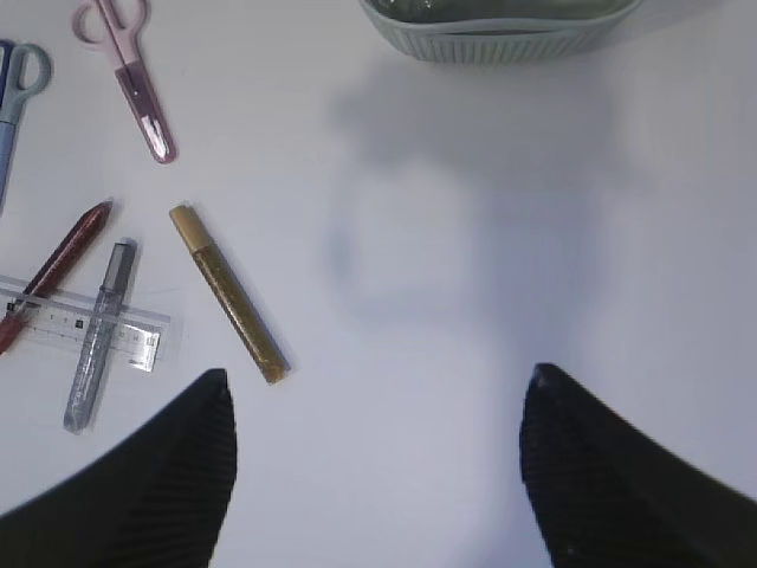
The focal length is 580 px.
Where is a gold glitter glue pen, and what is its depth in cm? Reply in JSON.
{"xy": [240, 310], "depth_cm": 37.2}
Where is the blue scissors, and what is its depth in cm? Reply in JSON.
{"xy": [14, 95], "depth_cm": 39.8}
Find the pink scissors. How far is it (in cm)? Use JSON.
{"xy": [120, 44], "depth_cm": 38.9}
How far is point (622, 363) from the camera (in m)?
0.352
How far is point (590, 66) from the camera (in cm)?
35.3
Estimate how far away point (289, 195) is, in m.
0.379
